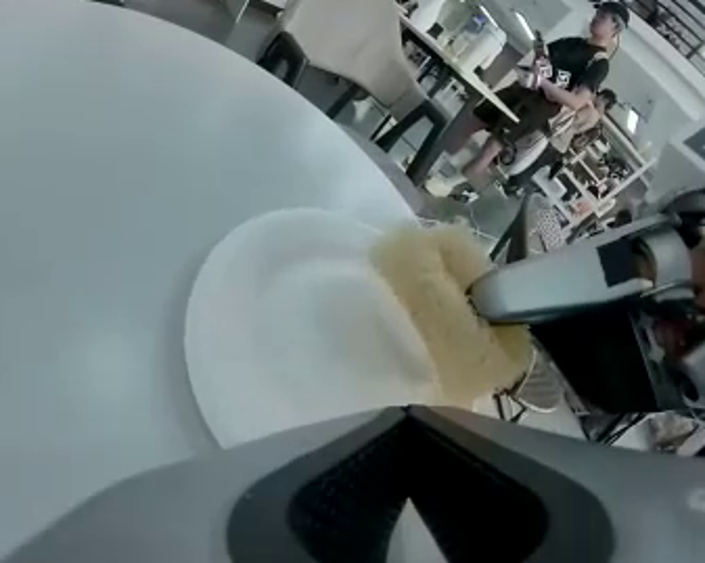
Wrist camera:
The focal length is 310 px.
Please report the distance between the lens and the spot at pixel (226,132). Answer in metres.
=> 0.191 metres
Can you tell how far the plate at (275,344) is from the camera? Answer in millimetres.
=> 138 millimetres
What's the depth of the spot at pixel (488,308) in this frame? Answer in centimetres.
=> 14.5 centimetres
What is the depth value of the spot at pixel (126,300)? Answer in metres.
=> 0.116 metres
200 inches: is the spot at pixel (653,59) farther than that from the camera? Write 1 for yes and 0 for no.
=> 0
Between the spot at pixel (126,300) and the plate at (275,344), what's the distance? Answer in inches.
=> 2.5 inches
